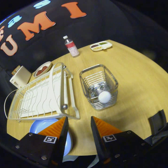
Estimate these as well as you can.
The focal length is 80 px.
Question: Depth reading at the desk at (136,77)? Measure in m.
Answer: 0.233 m

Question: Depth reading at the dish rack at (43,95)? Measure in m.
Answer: 0.333 m

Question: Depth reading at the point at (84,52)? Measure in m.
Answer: 0.480 m

